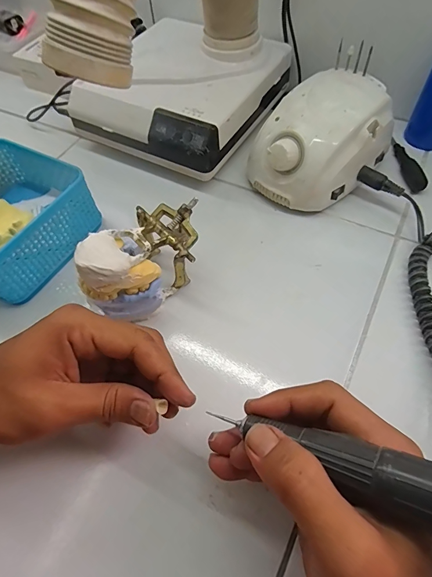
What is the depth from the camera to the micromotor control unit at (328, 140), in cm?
37.5
